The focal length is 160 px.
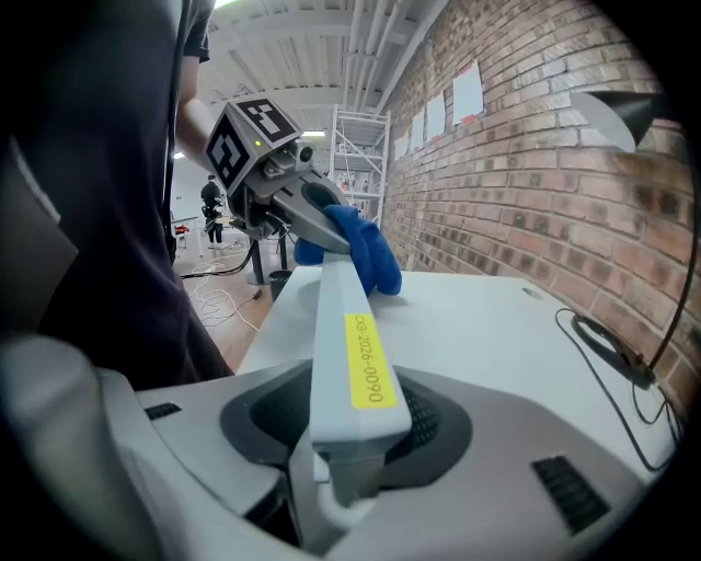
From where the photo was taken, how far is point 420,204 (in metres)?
0.977

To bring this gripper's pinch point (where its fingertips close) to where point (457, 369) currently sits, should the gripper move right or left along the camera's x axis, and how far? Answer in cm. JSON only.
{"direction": "right", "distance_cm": 10.0}

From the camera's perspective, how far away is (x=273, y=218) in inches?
7.22

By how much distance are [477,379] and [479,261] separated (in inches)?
23.12

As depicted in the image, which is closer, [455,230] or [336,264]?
[336,264]

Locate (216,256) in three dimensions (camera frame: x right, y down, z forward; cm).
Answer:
(-238.3, -37.5, 249.1)

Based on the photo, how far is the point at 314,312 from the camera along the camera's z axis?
17.5 cm

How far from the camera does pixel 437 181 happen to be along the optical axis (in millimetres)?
766

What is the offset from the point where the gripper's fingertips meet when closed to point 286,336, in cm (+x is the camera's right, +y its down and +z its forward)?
(-5.0, 0.0, 3.3)

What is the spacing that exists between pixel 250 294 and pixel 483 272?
182.9cm

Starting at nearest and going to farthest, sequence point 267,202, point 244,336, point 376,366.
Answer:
point 376,366 < point 267,202 < point 244,336

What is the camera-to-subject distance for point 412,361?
0.126 metres

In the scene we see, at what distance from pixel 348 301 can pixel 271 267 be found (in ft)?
7.318

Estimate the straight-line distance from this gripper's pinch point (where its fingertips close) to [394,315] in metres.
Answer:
0.100

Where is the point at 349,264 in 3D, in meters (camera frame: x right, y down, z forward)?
(0.001, -0.012, 0.146)

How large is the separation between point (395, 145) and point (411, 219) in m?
0.889

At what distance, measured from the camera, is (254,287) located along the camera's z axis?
1.654 m

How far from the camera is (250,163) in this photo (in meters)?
0.106

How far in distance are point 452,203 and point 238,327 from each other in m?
1.602

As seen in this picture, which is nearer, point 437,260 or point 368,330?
point 368,330

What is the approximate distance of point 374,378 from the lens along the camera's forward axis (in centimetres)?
6.9

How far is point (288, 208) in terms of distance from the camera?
0.475 ft

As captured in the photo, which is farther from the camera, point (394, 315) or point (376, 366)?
point (394, 315)

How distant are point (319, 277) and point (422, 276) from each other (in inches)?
7.43

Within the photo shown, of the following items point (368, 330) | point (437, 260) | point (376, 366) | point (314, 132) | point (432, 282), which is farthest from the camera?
point (314, 132)

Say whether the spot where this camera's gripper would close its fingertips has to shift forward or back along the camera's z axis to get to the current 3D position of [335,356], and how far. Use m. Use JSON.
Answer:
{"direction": "back", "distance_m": 0.027}

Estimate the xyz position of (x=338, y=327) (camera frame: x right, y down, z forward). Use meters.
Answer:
(-0.006, 0.030, 0.097)
